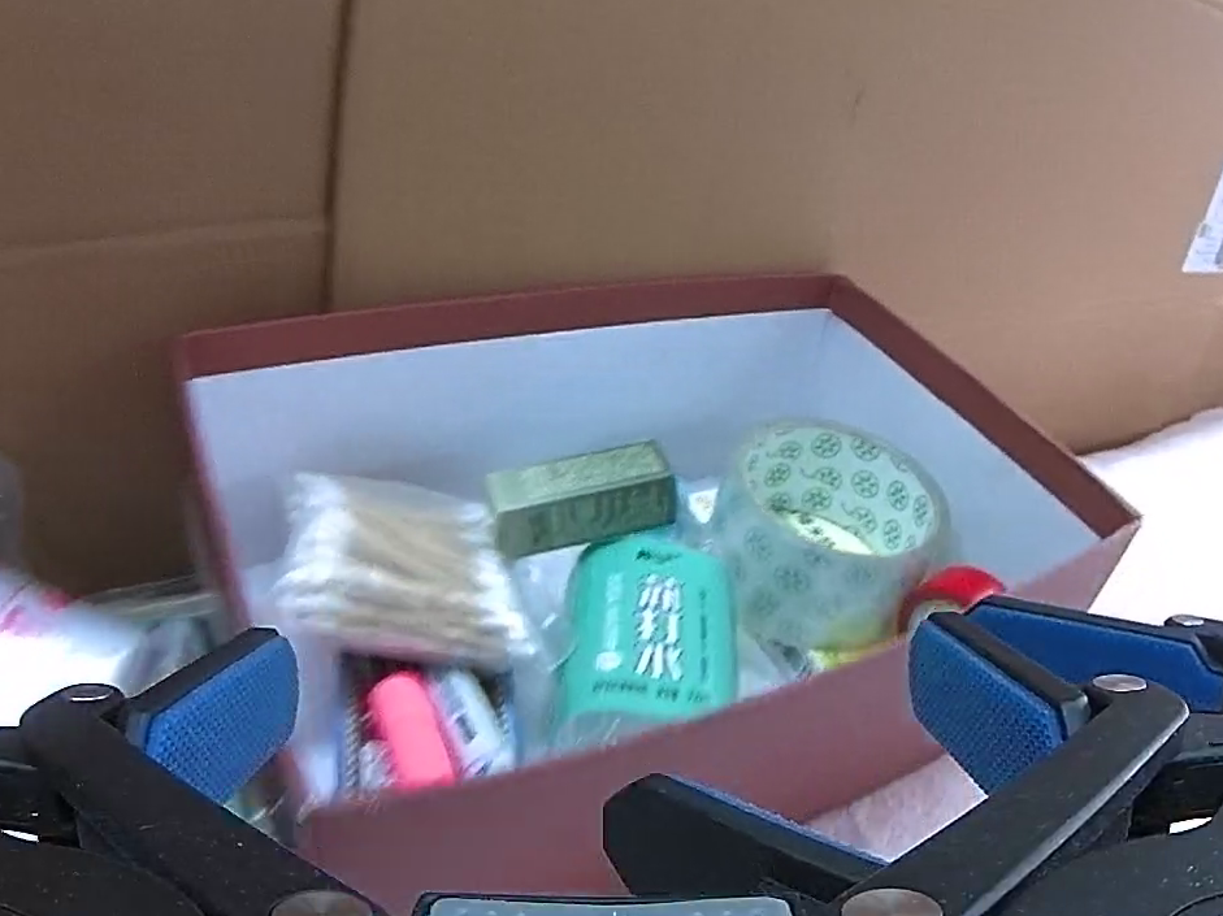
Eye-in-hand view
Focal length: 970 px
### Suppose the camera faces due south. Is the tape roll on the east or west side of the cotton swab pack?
west

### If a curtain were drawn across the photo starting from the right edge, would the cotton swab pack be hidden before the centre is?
no

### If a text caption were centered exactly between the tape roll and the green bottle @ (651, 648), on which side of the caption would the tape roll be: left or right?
right

